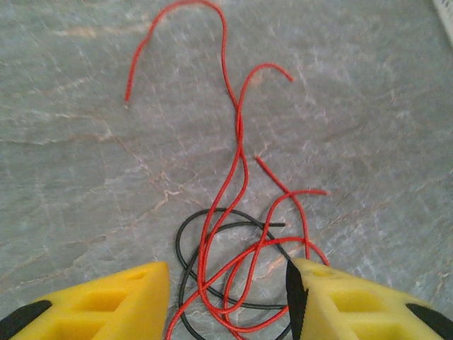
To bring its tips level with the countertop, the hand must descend 12 centimeters.
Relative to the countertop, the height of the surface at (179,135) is 0 centimeters.
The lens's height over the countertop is 22 centimeters.
